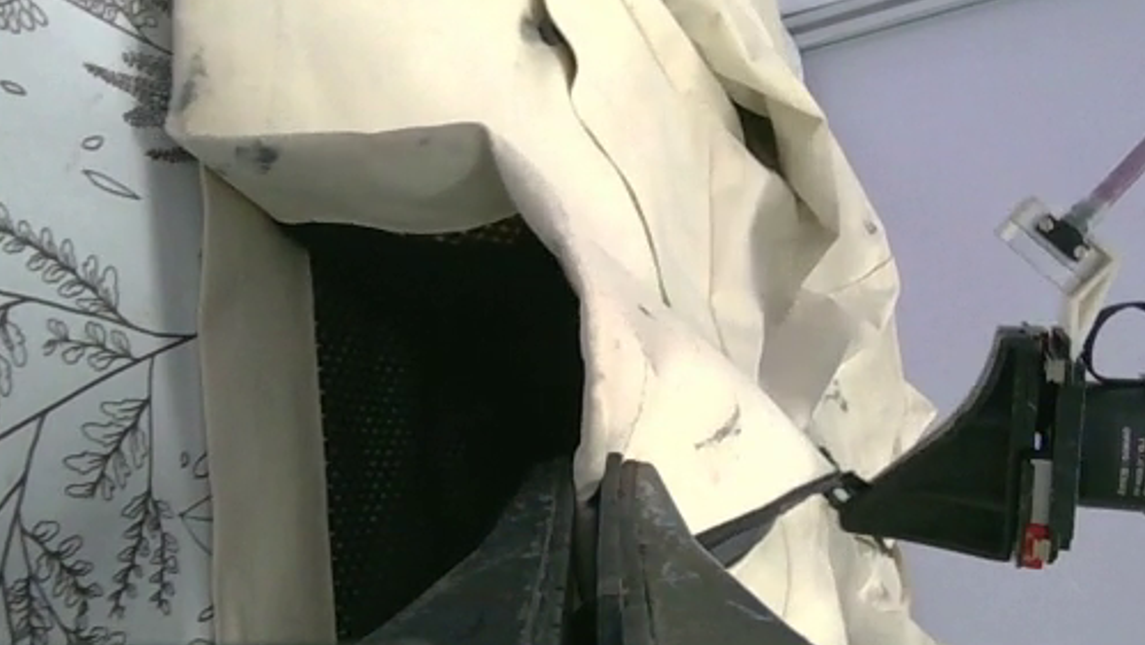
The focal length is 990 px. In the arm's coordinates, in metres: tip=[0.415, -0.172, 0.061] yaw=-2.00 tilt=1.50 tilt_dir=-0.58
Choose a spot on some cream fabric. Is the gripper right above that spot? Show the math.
Cream fabric: at (476, 5)
Going straight down, the gripper lands at: (322, 530)
Offset right in the image ~ 0.014 m
Offset up in the image ~ 0.140 m
Image right, in the arm's axes = (cos(yaw), sin(yaw)) = (cos(-2.00), sin(-2.00)) = (-0.416, -0.909)
Image up, in the arm's axes = (-sin(yaw), cos(yaw)) = (0.909, -0.416)
Move = offset right * image right + offset up * image up = 0.014 * (-0.416, -0.909) + 0.140 * (0.909, -0.416) = (0.121, -0.071) m
Goal = tip + move = (0.415, -0.172) + (0.121, -0.071) = (0.536, -0.243) m
Length of the move = sqrt(0.121**2 + (-0.071)**2) = 0.140 m
Lined up (within 0.02 m)? 0.140 >= 0.02, so no
